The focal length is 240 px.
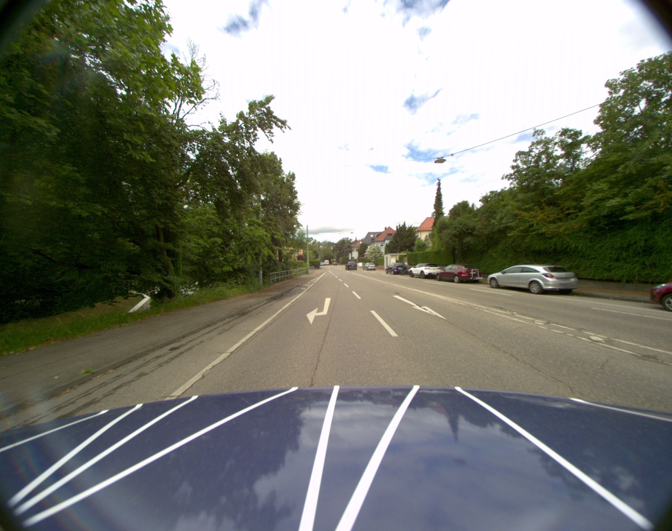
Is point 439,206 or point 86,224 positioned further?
point 439,206

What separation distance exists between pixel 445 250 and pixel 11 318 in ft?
112

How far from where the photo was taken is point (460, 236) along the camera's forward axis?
783 inches

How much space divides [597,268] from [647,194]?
3.60 meters

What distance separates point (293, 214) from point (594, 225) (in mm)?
19234

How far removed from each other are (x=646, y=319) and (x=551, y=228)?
311 inches

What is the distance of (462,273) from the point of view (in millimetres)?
17061

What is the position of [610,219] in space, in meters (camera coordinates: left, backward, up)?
(-13.00, -11.21, 2.32)

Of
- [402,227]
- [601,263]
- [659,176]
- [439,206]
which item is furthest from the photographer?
[402,227]

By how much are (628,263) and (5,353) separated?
20198mm

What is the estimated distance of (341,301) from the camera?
1061 cm

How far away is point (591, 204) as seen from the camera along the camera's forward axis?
11.8m

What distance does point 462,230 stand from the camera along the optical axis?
62.3 ft

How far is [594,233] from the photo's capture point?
1134 centimetres

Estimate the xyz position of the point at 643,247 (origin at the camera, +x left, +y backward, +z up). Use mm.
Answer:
(-12735, -9810, 865)

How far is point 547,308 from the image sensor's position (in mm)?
8200

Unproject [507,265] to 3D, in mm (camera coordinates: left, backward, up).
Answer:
(-12140, -16819, 160)

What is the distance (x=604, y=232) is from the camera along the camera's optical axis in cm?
1118

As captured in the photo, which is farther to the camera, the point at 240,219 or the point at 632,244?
the point at 632,244

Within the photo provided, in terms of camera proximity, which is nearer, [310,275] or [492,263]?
[492,263]

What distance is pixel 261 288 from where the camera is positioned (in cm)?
1605

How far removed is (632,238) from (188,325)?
56.5 ft

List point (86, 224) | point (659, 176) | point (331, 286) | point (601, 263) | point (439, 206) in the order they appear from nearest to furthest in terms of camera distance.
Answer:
point (86, 224) → point (659, 176) → point (601, 263) → point (331, 286) → point (439, 206)
